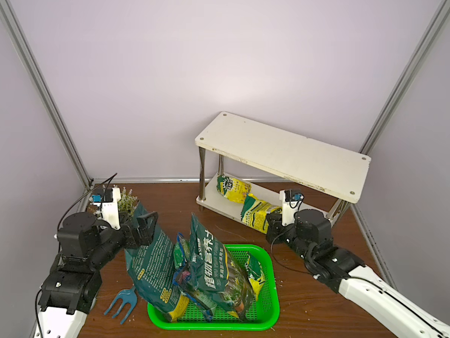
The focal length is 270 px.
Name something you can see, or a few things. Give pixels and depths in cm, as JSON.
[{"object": "dark green soil bag", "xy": [152, 266], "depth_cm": 72.6}, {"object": "green yellow large fertilizer bag", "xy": [214, 268], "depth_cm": 72.6}, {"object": "small green yellow fertilizer packet", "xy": [255, 270], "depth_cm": 84.9}, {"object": "colourful flower fertilizer bag", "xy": [182, 256], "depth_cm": 78.2}, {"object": "green plastic basket", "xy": [192, 316], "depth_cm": 85.4}, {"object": "teal garden fork yellow handle", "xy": [124, 296], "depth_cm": 89.0}]
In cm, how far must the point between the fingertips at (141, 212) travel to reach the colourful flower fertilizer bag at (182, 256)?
18.3
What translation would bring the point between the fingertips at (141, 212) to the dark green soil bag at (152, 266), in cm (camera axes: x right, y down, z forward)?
2.0, 14.2, 3.7
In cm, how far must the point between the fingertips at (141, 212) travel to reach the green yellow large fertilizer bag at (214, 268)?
24.0
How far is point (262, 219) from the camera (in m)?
0.808
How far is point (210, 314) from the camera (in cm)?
83.2
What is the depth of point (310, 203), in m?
1.061
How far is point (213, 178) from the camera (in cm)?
116.8
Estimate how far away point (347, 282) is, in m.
0.519
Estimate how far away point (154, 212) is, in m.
0.649
